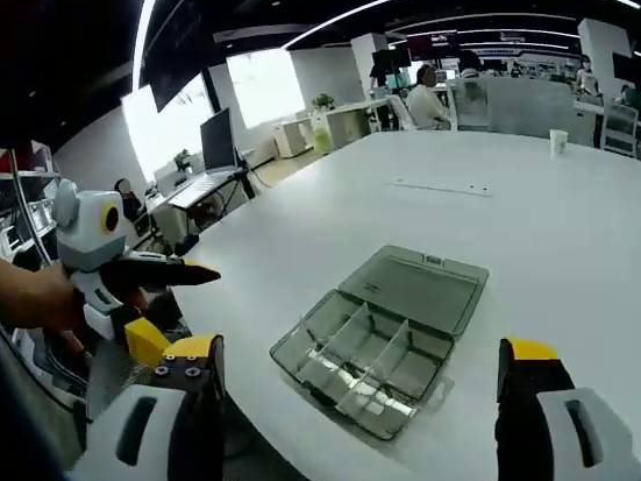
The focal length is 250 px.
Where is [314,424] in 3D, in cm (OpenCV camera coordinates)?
(-1.3, 19.3, 20.5)

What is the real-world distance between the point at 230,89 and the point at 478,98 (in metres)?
4.86

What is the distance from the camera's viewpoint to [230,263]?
53.5 cm

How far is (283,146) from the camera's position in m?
4.86

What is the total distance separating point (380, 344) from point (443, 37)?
3.25 metres

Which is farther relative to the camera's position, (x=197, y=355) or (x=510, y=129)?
(x=510, y=129)

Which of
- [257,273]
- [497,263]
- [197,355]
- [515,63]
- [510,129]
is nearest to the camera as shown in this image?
[197,355]

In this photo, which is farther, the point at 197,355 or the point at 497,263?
the point at 497,263

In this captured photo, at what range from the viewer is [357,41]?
484.3cm

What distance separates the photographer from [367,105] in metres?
3.55

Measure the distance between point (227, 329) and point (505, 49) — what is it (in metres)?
6.51

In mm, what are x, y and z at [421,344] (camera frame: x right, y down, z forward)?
(106, 114, 232)

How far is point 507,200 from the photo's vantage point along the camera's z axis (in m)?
0.40

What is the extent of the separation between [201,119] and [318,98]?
7.524 ft

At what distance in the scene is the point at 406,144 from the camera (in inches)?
35.22

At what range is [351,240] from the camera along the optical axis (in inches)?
18.25

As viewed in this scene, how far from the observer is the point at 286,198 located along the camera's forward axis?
76.5cm

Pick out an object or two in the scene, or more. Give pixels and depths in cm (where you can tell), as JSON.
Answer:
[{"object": "paper cup", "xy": [557, 140]}, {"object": "thin strip", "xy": [439, 189], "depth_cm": 52.2}, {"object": "box", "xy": [370, 349], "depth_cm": 26.3}]
